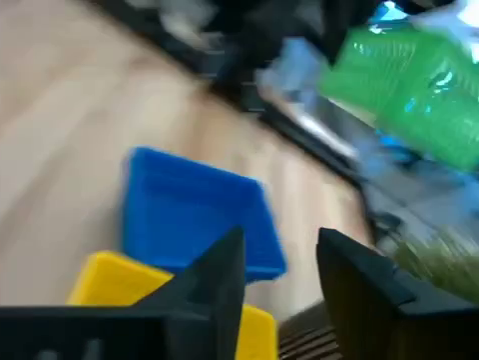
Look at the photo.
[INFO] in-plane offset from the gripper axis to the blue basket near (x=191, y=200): left: 8.4 centimeters, down: 9.5 centimeters
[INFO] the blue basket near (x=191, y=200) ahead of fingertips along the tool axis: 24.8 centimeters
